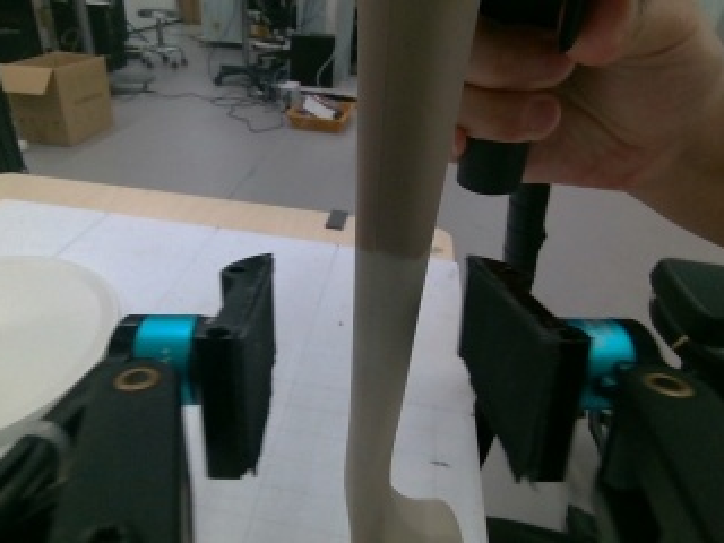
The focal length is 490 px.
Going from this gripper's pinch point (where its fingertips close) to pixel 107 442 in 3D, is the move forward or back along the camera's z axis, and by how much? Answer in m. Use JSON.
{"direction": "back", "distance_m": 0.061}

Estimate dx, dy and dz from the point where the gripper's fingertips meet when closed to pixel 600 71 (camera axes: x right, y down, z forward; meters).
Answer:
(0.084, -0.078, 0.069)

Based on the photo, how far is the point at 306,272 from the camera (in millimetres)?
446

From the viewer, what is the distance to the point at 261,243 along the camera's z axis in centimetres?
48.2

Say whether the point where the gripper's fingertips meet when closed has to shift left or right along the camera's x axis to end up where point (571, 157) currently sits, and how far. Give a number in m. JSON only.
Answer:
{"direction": "right", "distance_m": 0.083}

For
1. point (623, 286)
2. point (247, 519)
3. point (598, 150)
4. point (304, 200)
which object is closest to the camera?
point (598, 150)

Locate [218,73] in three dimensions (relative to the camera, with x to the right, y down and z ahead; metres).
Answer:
(-1.120, -1.544, 3.717)

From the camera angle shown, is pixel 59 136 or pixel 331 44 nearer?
pixel 59 136

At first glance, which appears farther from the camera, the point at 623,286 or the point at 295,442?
the point at 623,286

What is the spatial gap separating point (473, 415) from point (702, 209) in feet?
0.578

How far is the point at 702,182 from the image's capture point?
0.222 meters

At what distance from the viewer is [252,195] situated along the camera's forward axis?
80.95 inches

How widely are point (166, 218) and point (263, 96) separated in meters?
3.178

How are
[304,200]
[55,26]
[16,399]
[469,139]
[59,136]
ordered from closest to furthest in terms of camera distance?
[469,139] → [16,399] → [304,200] → [59,136] → [55,26]

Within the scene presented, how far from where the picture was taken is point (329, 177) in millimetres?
2297

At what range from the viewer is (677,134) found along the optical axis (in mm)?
203

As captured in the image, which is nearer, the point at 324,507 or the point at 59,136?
the point at 324,507

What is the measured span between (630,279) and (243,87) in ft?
9.705

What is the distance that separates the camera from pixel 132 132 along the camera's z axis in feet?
8.417

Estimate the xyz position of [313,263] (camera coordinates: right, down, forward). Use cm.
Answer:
(-4.7, -0.8, 46.3)

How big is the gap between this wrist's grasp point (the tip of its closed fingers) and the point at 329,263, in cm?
35.5

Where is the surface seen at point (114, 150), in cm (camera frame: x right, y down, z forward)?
(-122.3, -59.9, 231.2)

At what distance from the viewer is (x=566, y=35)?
5.16 inches

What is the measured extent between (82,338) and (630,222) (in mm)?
2225

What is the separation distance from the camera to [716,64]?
18.3 centimetres

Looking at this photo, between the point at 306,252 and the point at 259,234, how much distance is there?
0.195ft

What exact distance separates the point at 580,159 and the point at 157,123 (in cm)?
294.0
